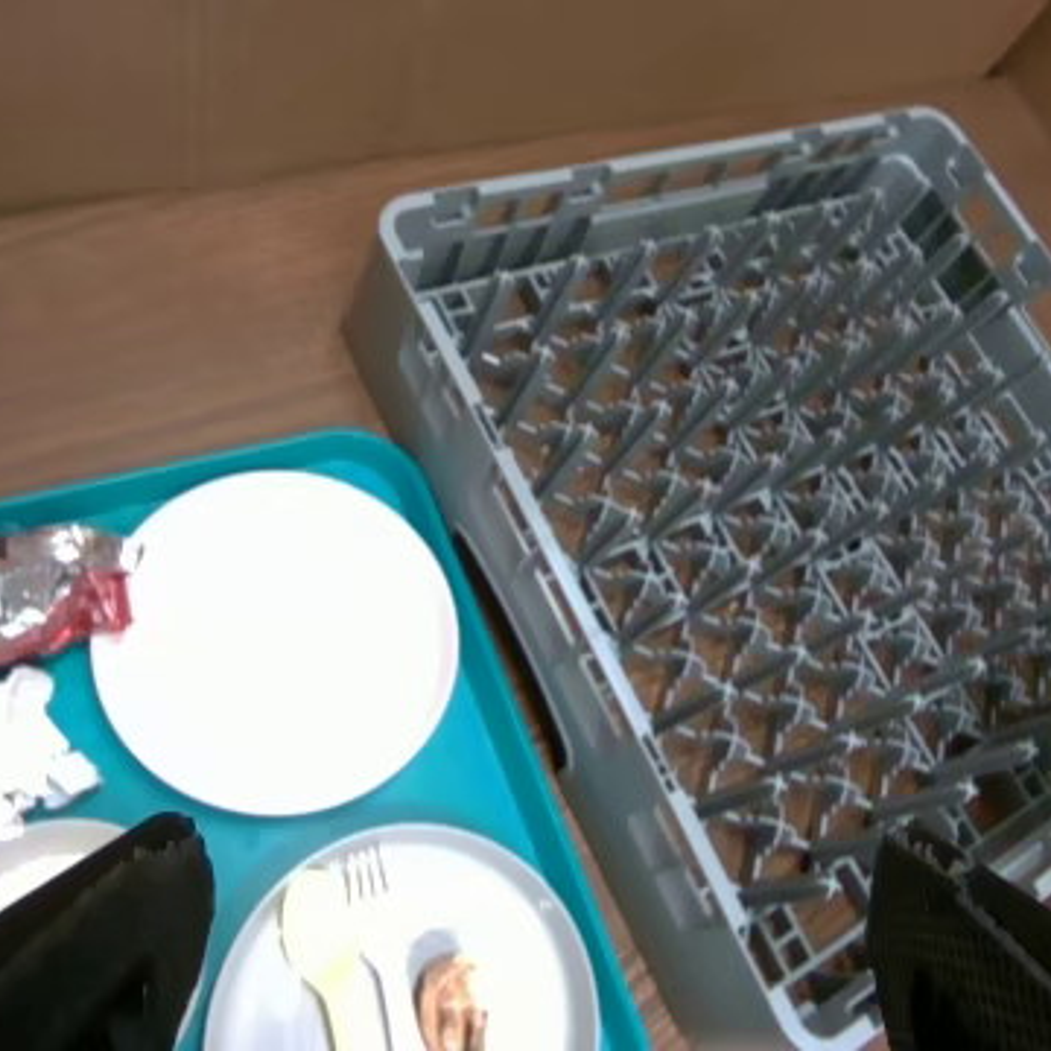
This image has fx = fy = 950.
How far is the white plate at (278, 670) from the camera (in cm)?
50.7
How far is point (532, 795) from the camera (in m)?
0.52
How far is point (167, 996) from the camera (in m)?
0.07
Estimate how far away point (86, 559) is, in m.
0.45
